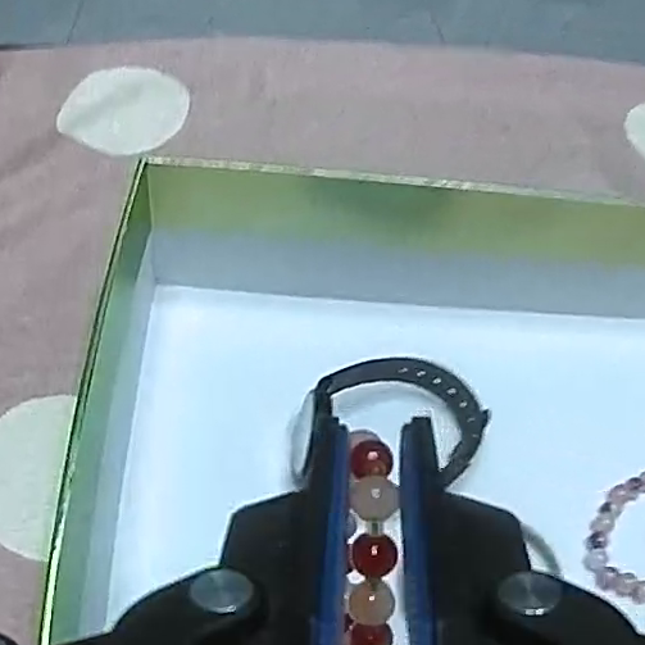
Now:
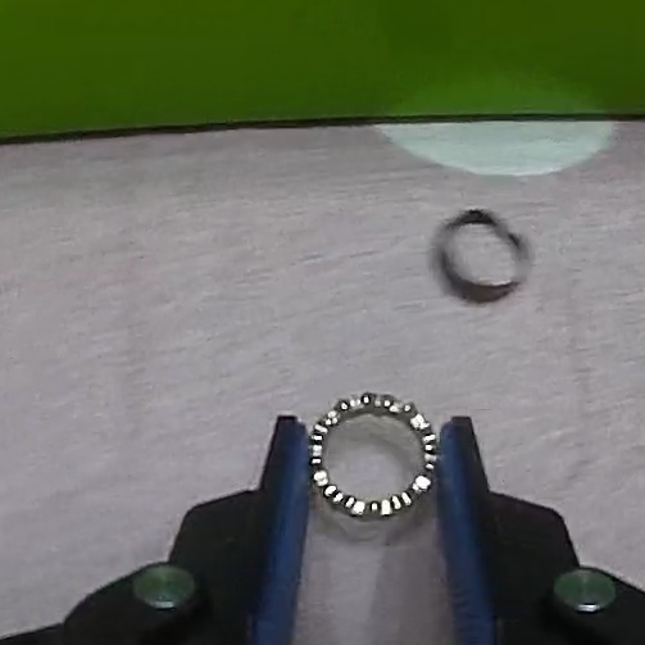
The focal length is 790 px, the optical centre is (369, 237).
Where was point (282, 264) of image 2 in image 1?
out of view
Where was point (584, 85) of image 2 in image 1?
out of view
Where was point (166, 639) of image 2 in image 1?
on the gripper
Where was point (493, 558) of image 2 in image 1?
on the gripper
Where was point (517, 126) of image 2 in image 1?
out of view
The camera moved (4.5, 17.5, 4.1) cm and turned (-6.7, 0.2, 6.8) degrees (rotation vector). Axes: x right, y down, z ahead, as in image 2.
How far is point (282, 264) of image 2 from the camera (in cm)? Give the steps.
In image 1: out of view, so can't triangulate
Depth: about 16.1 cm
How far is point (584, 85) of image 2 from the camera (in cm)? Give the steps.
In image 1: out of view, so can't triangulate
Depth: about 18.3 cm
